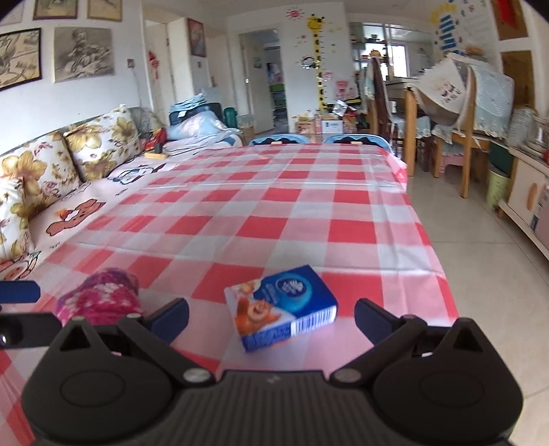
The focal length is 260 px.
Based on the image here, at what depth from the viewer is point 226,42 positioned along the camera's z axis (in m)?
3.11

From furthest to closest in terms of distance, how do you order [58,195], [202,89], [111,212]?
[202,89] → [58,195] → [111,212]

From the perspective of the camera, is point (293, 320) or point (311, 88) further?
point (311, 88)

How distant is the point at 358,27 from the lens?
10.311 feet

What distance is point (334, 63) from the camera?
3129 millimetres

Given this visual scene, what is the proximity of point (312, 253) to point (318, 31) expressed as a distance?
4181 mm

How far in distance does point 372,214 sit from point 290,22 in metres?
4.19

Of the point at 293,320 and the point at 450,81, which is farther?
the point at 450,81

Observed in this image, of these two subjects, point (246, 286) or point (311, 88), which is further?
point (311, 88)

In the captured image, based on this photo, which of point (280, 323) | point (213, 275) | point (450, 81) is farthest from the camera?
point (450, 81)

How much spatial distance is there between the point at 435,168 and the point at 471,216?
678 mm

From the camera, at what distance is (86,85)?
3.738 ft

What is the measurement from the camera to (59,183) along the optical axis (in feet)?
2.81

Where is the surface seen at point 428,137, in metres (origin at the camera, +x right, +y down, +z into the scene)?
(1.183, -0.795, 1.587)

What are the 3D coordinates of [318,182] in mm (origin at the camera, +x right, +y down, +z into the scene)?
(78, -101, 433)

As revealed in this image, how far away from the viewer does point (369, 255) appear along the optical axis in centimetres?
24.4

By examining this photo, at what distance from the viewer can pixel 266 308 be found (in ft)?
0.55

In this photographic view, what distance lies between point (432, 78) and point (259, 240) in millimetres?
1612

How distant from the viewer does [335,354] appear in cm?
15.4

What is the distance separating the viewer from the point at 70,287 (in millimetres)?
241

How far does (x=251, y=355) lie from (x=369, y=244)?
0.17 metres

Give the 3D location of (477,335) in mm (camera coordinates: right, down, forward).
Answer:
(69, 32, 62)

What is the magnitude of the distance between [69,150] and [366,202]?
55.13 inches
